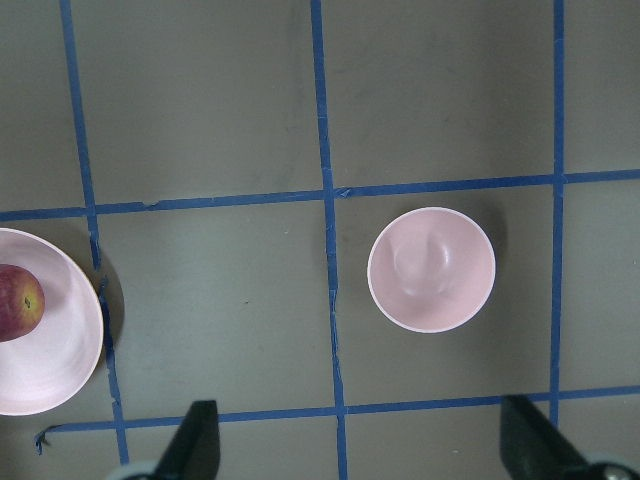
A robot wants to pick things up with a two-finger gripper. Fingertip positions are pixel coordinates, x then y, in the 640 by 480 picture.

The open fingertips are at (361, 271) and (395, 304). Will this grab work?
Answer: No

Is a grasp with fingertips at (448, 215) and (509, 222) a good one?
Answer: No

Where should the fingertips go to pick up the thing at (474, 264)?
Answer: [[437, 249], [473, 211]]

